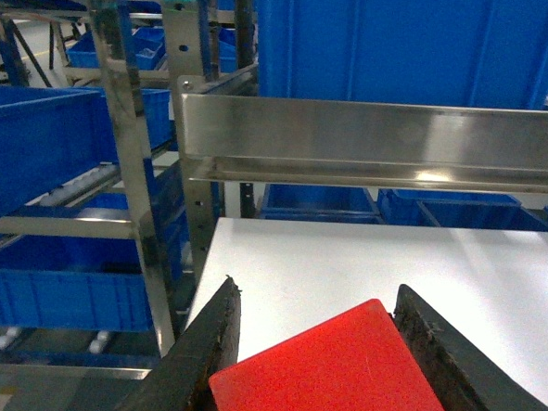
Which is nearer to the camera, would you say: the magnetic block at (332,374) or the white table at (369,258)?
The magnetic block
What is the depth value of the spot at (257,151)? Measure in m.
~0.428 metres
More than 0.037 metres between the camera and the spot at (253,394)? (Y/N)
Y
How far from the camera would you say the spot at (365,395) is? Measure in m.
~0.062 metres
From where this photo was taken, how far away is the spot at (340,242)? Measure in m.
~0.490 metres
